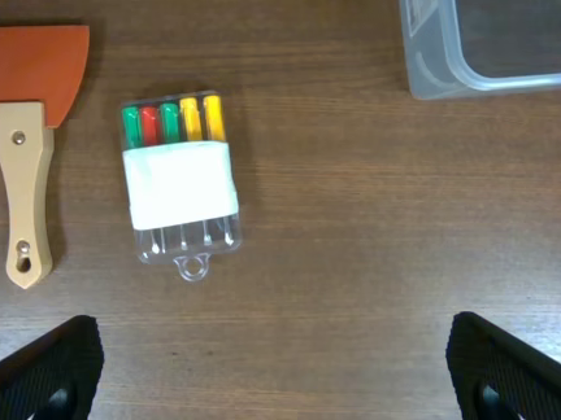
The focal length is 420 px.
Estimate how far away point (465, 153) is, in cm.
30.9
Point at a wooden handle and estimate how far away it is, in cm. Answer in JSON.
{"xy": [24, 139], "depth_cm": 28.9}
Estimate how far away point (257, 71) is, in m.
0.30
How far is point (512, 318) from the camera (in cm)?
31.2
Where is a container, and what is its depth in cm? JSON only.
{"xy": [177, 153], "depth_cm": 27.7}
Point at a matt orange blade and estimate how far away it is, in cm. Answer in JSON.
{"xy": [14, 62], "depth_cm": 28.8}
